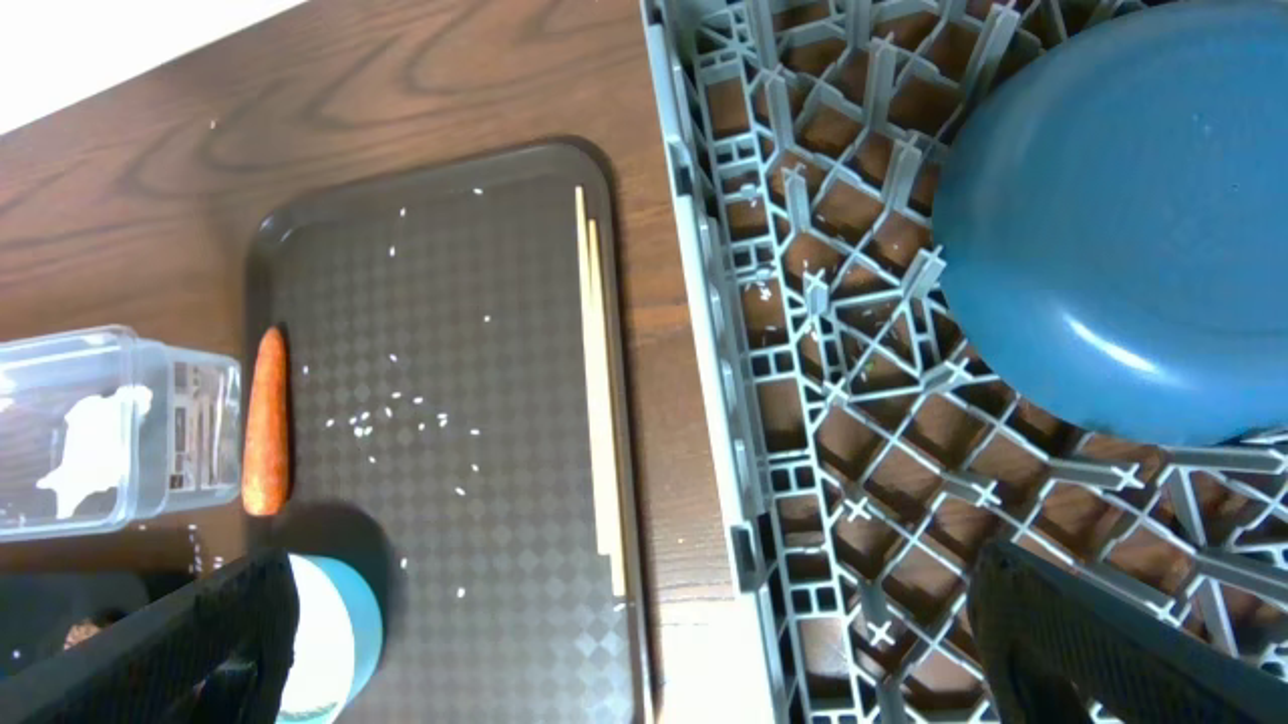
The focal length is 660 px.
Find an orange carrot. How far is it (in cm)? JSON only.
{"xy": [266, 459], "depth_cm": 46.5}
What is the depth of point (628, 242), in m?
0.43
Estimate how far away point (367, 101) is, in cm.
50.8
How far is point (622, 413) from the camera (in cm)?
40.7
